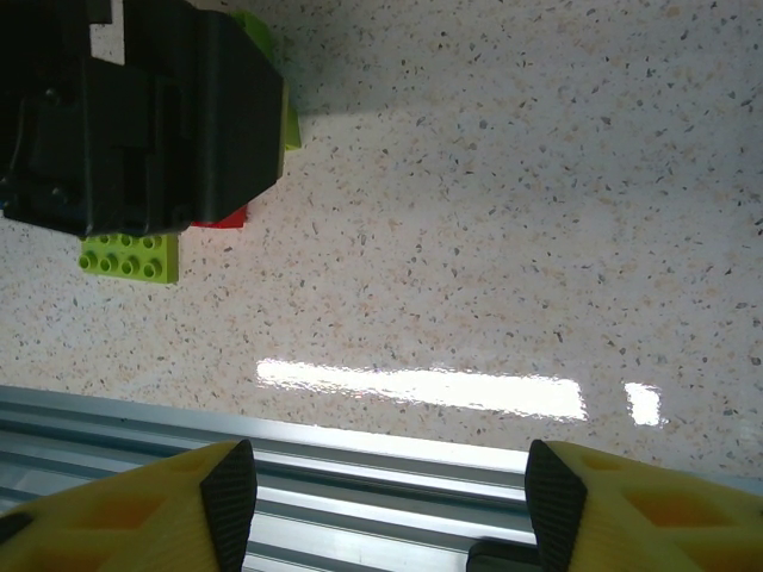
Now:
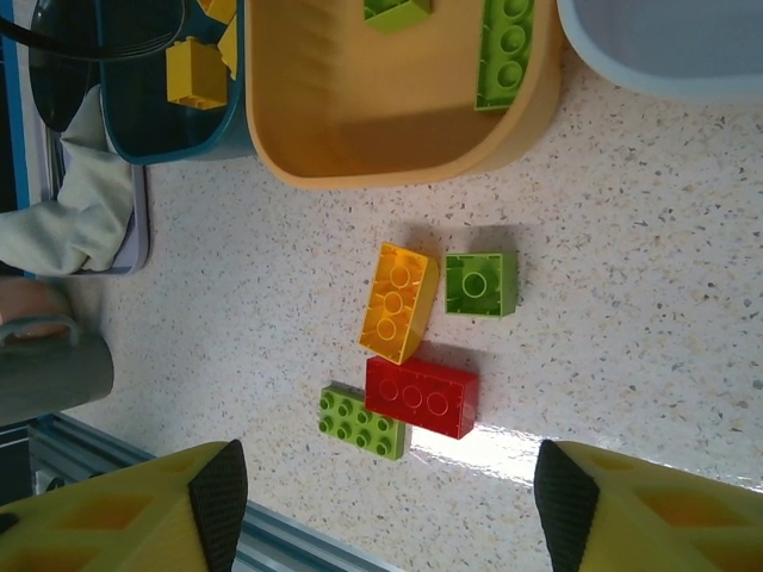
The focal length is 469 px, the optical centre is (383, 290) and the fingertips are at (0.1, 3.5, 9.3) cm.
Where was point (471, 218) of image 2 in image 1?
out of view
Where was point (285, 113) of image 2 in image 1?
out of view
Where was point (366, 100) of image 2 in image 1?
out of view
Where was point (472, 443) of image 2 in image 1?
[245, 243]
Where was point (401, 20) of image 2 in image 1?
out of view
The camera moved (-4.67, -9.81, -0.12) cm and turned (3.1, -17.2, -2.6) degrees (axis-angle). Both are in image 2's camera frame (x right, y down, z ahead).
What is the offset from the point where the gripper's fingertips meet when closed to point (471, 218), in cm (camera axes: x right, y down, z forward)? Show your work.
In image 1: out of view, so can't triangulate
Estimated depth ~ 25.6 cm
Right of the camera = (x - centre x) * depth / focal length = (471 - 383) * 25.6 / 469 = 4.8 cm
Down from the camera = (y - centre y) * depth / focal length = (218 - 290) * 25.6 / 469 = -3.9 cm
From the fingertips = (right, down, depth) - fingertips = (4.8, -3.9, 25.6) - (0.1, 3.5, 9.3) = (4.7, -7.4, 16.3) cm
Between the fingers? no
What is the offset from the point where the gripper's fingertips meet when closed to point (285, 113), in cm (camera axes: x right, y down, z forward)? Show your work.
In image 1: out of view, so can't triangulate
Estimated depth ~ 26.3 cm
Right of the camera = (x - centre x) * depth / focal length = (285 - 383) * 26.3 / 469 = -5.5 cm
Down from the camera = (y - centre y) * depth / focal length = (113 - 290) * 26.3 / 469 = -9.9 cm
From the fingertips = (right, down, depth) - fingertips = (-5.5, -9.9, 26.3) - (0.1, 3.5, 9.3) = (-5.6, -13.4, 17.0) cm
Between the fingers? no
